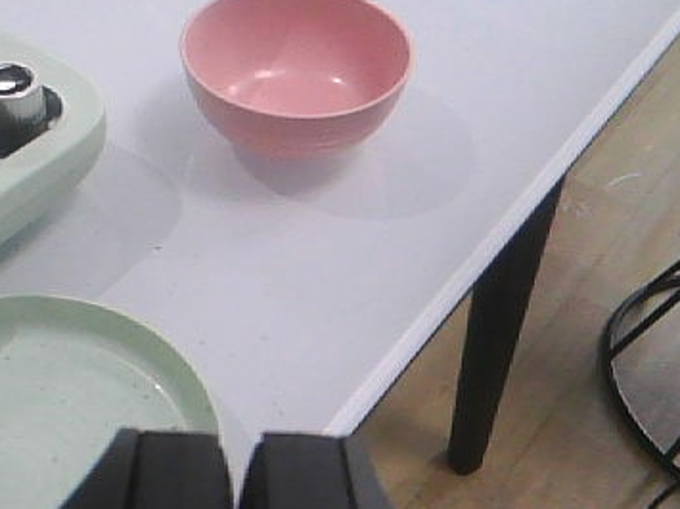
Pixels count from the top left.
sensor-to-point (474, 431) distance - 125.0 cm
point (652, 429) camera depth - 143.6 cm
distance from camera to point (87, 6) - 66.2 cm
